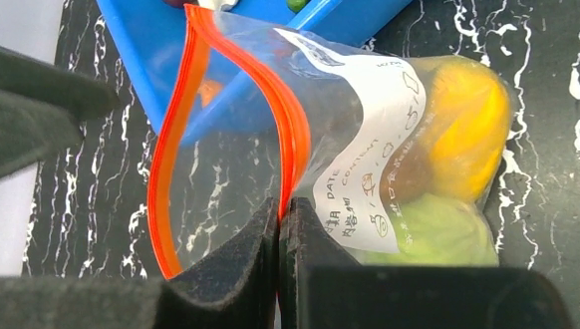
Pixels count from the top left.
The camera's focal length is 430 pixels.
**How much distance lies between pixel (x=557, y=77) and pixel (x=504, y=171), point to point, in m?**
Roughly 0.089 m in a straight line.

**Would you say pixel (x=294, y=73) lies more than 0.1 m from where the camera is? Answer yes or no.**
Yes

**I need to know which is nearer the camera, pixel (x=94, y=226) or pixel (x=290, y=217).**
That would be pixel (x=290, y=217).

**Ranking pixel (x=504, y=171) and pixel (x=123, y=225) by distance from the camera, which comes out farther?**
Pixel (x=123, y=225) sits farther back.

**How far is pixel (x=557, y=77) from where the picture was taken, in m?**
Approximately 0.347 m.

